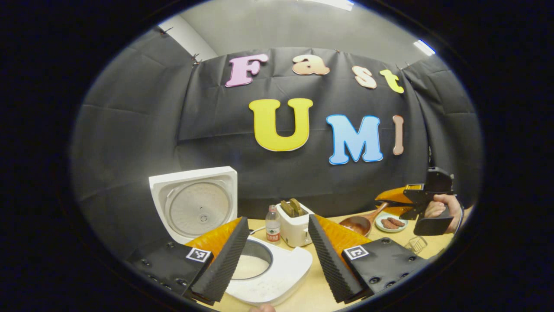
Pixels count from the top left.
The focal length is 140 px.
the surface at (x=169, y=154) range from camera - 25.7 inches
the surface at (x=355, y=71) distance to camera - 27.4 inches
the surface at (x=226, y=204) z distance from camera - 15.7 inches
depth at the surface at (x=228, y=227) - 4.5 inches
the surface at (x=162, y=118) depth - 23.1 inches
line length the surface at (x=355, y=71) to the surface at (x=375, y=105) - 12.9 inches
